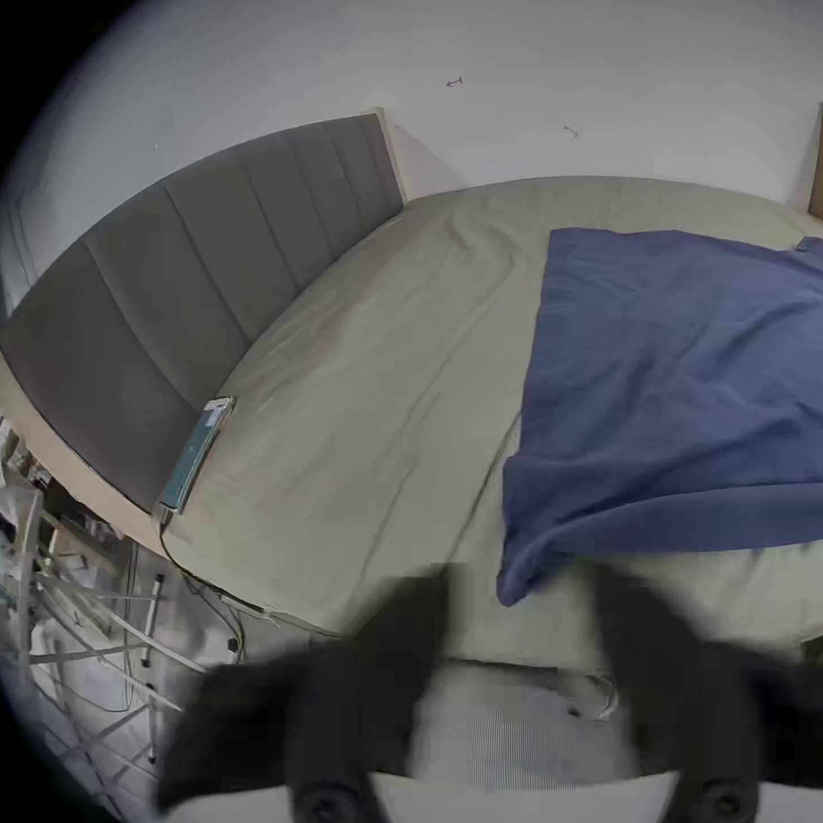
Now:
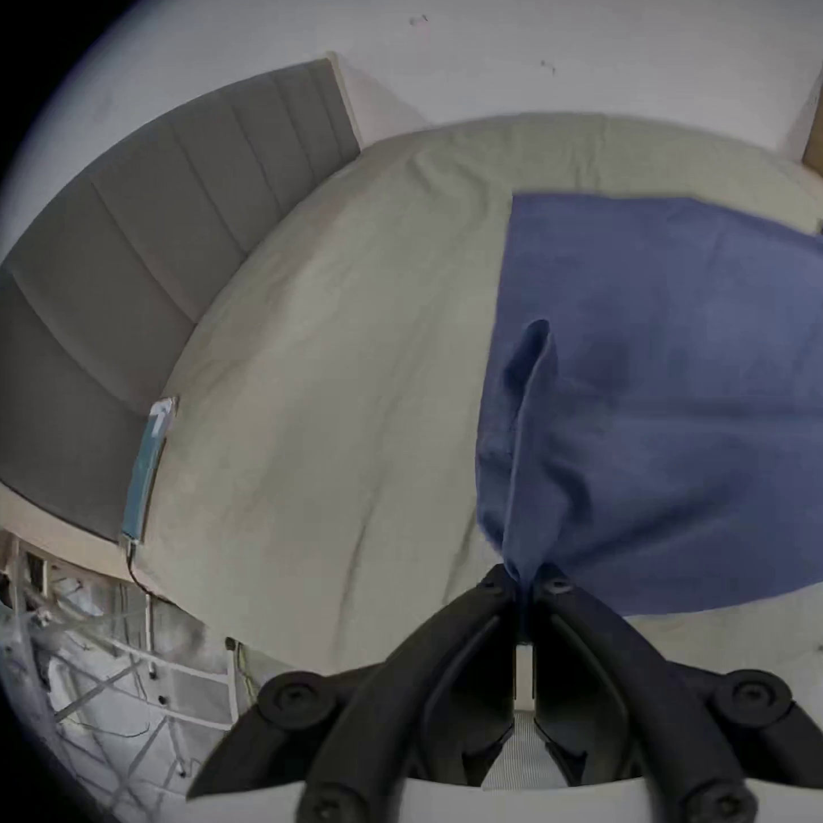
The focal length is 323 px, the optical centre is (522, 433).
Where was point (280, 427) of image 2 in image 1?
[328, 428]
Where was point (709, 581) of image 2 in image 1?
[680, 559]
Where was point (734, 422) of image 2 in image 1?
[705, 432]
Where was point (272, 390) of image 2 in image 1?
[323, 399]
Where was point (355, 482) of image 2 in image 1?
[389, 470]
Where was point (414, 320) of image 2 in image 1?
[448, 352]
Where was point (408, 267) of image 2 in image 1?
[444, 311]
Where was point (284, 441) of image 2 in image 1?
[330, 438]
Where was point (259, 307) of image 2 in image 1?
[312, 333]
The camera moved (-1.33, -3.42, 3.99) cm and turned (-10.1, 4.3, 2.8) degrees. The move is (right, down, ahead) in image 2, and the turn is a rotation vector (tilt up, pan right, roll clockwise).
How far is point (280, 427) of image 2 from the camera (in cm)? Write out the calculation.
Same point in image 1: (328, 428)
Lens distortion: too large to triangulate
Depth ≈ 19.0 cm
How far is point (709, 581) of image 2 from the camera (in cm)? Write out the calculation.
Same point in image 1: (680, 559)
Lens distortion: too large to triangulate
Depth ≈ 12.4 cm
